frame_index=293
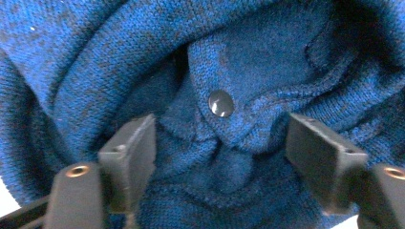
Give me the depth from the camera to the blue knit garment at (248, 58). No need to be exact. About 98 mm.
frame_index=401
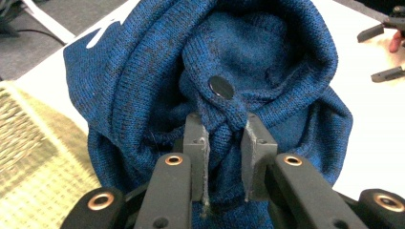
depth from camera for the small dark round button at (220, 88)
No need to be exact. About 90 mm.
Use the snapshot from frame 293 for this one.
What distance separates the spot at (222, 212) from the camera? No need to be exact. About 90 mm.
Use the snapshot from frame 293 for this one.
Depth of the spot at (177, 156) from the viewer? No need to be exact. About 89 mm.
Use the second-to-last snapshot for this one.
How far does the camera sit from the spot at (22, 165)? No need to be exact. About 81 mm.
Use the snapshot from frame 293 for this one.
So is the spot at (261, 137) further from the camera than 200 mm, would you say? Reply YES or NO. NO.
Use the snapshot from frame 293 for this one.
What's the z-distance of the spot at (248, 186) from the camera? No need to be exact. About 92 mm.
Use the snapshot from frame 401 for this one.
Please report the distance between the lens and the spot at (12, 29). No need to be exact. About 1250 mm.
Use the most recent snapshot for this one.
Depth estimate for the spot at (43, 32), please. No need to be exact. About 1247 mm.
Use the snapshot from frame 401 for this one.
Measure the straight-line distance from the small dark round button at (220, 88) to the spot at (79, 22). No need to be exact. About 1540 mm.
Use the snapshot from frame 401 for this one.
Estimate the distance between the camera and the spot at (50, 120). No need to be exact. About 223 mm.
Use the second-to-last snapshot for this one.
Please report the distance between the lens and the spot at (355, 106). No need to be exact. About 87 mm.
